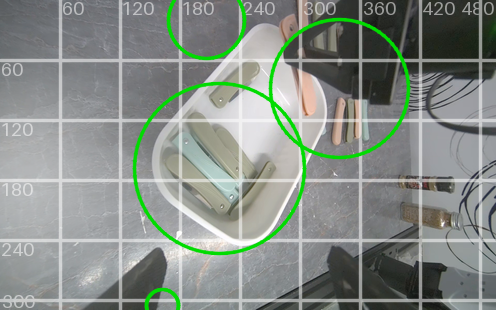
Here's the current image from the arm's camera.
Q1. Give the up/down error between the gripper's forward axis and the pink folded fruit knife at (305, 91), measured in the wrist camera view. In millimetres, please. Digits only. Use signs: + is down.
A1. -61

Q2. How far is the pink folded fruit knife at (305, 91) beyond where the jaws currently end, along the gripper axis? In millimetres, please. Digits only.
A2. 142

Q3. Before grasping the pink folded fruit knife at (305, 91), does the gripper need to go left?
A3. nope

